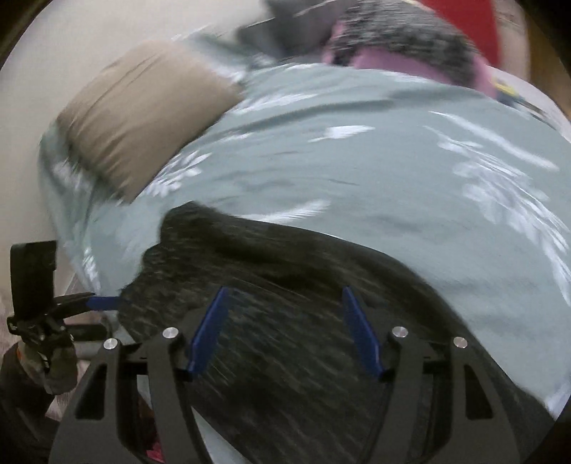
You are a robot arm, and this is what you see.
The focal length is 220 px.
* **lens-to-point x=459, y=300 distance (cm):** 15.3
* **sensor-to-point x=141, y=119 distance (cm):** 39.7
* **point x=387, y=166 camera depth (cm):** 27.5
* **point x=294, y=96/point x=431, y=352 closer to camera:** point x=431, y=352
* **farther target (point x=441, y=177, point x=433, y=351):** point x=441, y=177
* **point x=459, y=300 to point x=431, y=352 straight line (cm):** 14.7
